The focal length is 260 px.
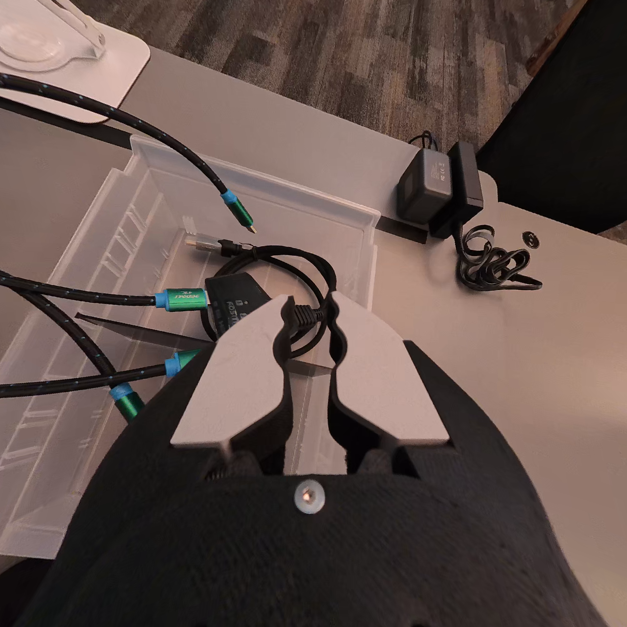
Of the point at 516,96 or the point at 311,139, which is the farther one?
the point at 516,96

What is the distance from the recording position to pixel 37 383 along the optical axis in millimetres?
132

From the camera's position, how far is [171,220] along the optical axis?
280 mm

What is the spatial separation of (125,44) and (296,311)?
0.449m

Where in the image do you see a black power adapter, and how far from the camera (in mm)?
(437, 190), 321 mm

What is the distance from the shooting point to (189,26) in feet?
4.565

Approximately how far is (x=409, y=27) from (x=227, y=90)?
2347mm

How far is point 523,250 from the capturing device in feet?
1.193

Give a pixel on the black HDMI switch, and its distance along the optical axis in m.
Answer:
(234,298), 0.201 m

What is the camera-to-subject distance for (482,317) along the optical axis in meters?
0.357

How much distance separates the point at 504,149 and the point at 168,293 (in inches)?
25.34

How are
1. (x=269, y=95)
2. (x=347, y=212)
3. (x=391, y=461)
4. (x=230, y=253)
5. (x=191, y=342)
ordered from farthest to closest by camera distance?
(x=269, y=95) > (x=230, y=253) > (x=347, y=212) > (x=191, y=342) > (x=391, y=461)

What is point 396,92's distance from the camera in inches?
62.35

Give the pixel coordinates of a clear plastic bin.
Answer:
[257,180]

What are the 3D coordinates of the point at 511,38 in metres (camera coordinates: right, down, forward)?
(1.558, -2.166, 2.073)

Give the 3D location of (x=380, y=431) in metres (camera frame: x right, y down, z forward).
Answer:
(0.017, 0.030, 0.066)

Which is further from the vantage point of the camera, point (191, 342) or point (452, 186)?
point (452, 186)

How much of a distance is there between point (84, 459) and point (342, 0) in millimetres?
2715

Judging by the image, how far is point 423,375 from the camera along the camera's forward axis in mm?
82

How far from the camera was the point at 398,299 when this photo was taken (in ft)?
1.102
